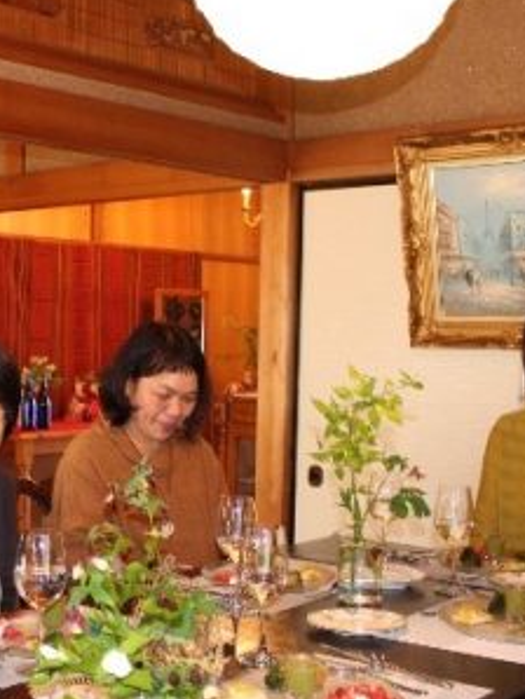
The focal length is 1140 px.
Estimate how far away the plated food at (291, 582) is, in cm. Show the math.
Endpoints: (205, 575), (337, 575)
Physical size ≈ 29.4 cm
Size in pixels = 337 − 205 = 132 px
Distance = focal length × physical size / size in pixels = 1140 × 29.4 / 132 = 253.9 cm
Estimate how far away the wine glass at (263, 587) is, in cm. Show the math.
Endpoints: (267, 528), (252, 664)
Physical size ≈ 24.7 cm
Size in pixels = √((267 − 252)² + (664 − 528)²) = 137 px
Distance = focal length × physical size / size in pixels = 1140 × 24.7 / 137 = 205.5 cm
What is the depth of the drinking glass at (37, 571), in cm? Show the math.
Endpoints: (48, 530), (33, 610)
Physical size ≈ 13.6 cm
Size in pixels = √((48 − 33)² + (610 − 530)²) = 81 px
Distance = focal length × physical size / size in pixels = 1140 × 13.6 / 81 = 191.4 cm
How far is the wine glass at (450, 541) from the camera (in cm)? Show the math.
Endpoints: (455, 486), (451, 583)
Physical size ≈ 22.7 cm
Size in pixels = √((455 − 451)² + (583 − 486)²) = 97 px
Distance = focal length × physical size / size in pixels = 1140 × 22.7 / 97 = 266.8 cm
